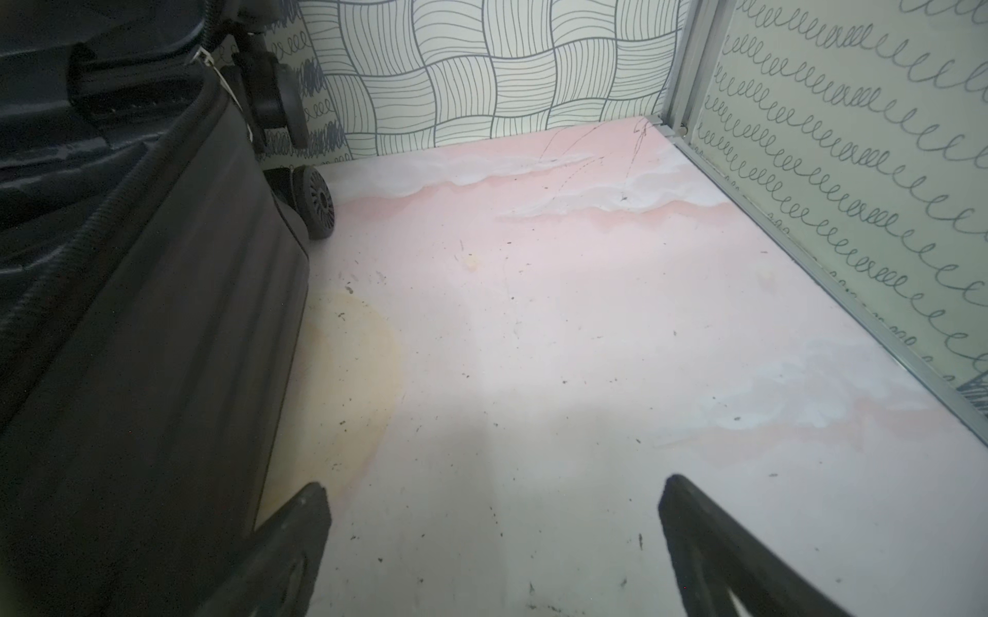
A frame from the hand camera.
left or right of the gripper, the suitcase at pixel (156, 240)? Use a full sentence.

With the gripper as reference, the suitcase at pixel (156, 240) sits to the left.

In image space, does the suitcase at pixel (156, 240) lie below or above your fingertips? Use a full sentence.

In the image, the suitcase at pixel (156, 240) is above the fingertips.

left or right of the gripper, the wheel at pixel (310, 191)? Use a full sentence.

With the gripper as reference, the wheel at pixel (310, 191) sits to the left.

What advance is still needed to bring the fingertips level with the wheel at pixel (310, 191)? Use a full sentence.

In the pointing direction, the distance still to close between the jaws and the wheel at pixel (310, 191) is 8.1 inches.

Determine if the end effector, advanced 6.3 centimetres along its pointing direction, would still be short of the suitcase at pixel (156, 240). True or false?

False

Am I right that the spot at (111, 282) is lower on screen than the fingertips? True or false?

False.

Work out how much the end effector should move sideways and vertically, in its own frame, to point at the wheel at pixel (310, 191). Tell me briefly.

Go 5.4 inches left and 1.7 inches up.

